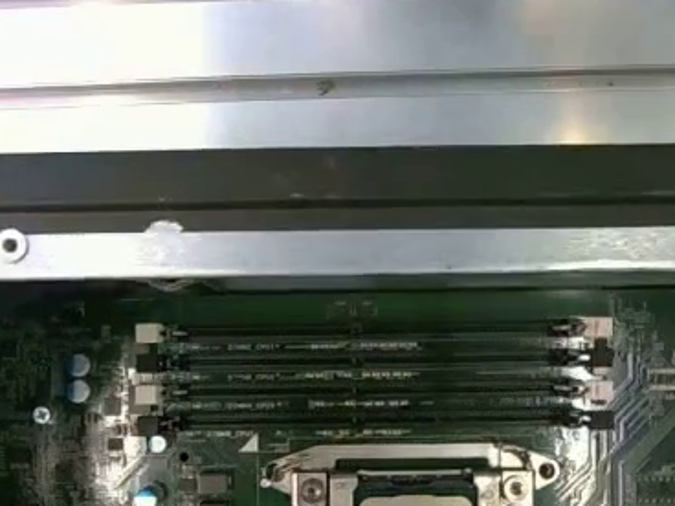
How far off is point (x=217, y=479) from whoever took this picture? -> approximately 24.1 cm
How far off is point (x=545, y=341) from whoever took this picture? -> approximately 25.7 cm
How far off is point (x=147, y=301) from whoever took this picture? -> approximately 25.5 cm
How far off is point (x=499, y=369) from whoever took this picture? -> approximately 25.6 cm
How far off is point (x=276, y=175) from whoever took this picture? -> approximately 10.8 cm
